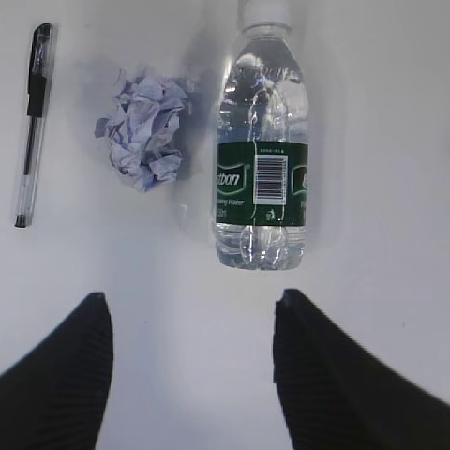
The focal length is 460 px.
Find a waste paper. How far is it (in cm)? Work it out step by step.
Location: (144, 127)
Opposite edges: (132, 187), (148, 73)
Size in pixels = √((148 - 132)² + (187 - 73)²) = 115 px
Real size ≈ 7.5 cm
Depth = focal length × real size / size in pixels = 460 × 7.5 / 115 = 30.0 cm
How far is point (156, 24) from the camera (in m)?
0.344
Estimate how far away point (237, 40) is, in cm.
34.3
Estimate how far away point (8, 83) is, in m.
0.349
